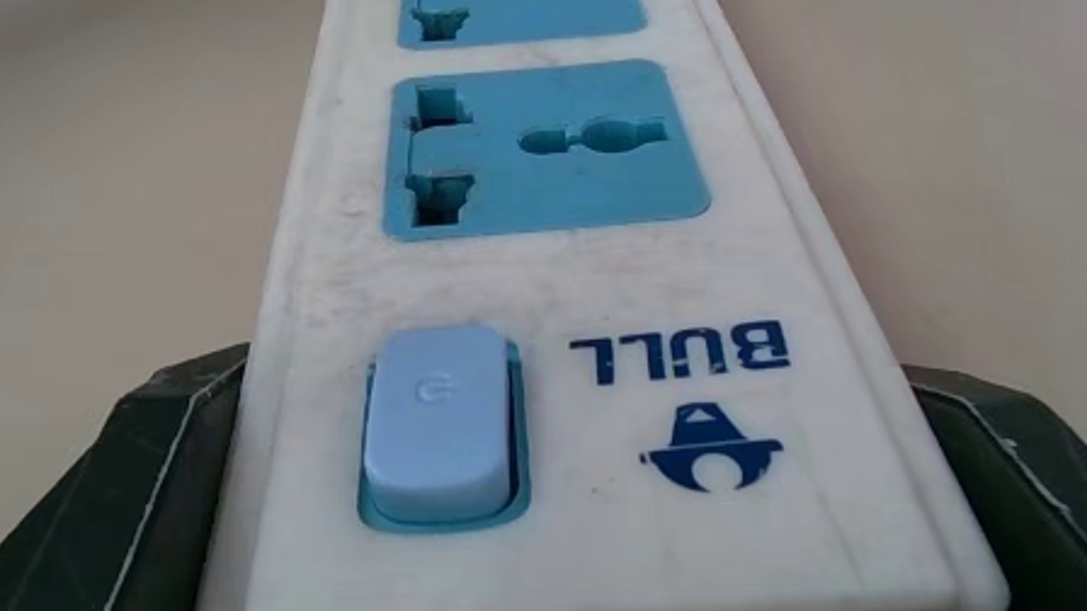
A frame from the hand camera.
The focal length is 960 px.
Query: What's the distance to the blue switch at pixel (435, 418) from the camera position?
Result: 2.7 in.
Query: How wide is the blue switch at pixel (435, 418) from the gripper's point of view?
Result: 0.4 in.
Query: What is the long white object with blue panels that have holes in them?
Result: A power strip
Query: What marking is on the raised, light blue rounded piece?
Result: A power symbol
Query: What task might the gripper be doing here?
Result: Perhaps pressing a switch or gripping the object between its jaws
